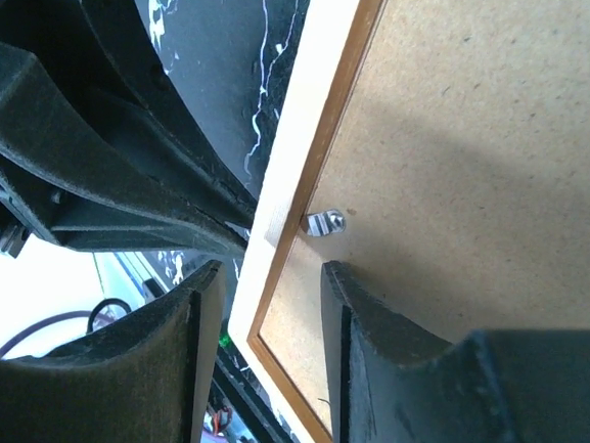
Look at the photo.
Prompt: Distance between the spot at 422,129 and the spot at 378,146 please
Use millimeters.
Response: approx. 15 millimeters

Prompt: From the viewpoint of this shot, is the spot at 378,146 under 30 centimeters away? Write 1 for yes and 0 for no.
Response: 1

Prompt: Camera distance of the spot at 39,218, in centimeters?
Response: approx. 15.0 centimeters

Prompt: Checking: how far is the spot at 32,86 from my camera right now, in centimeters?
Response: approx. 10.3 centimeters

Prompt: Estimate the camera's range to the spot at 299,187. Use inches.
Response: approx. 5.5 inches

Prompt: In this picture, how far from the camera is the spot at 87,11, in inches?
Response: approx. 4.5 inches

